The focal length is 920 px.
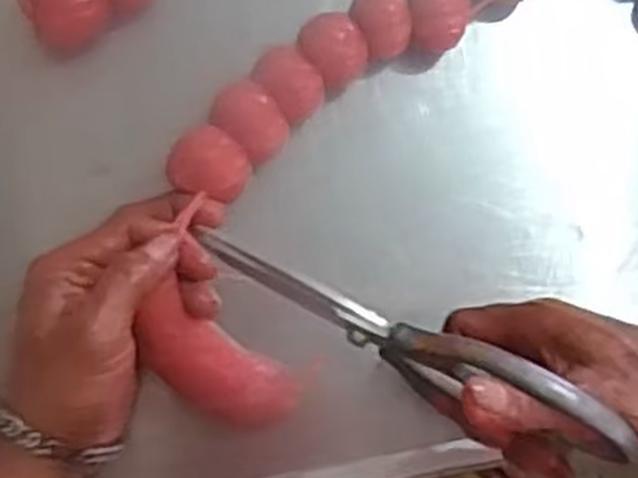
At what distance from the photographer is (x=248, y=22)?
0.500 meters

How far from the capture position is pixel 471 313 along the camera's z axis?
16.80 inches

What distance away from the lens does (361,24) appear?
474mm

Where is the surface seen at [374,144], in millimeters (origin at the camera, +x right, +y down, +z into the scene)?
(31, -52, 508)

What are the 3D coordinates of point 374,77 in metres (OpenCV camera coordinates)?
(0.031, -0.089, 0.503)

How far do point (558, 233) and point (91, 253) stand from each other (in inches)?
10.10

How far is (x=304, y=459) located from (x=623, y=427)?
1.544ft

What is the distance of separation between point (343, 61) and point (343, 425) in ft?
1.353

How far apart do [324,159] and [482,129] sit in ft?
0.299

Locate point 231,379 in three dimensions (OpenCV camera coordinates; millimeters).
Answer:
(-41, 67, 440)

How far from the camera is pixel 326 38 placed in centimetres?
47.2

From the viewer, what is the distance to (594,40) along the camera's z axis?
527 millimetres

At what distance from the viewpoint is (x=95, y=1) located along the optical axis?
1.524 feet

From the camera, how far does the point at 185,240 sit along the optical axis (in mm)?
424

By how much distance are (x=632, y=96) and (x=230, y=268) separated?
0.261 metres

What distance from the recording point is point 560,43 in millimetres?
521

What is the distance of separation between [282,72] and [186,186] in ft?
0.266

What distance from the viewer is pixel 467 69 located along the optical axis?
506mm
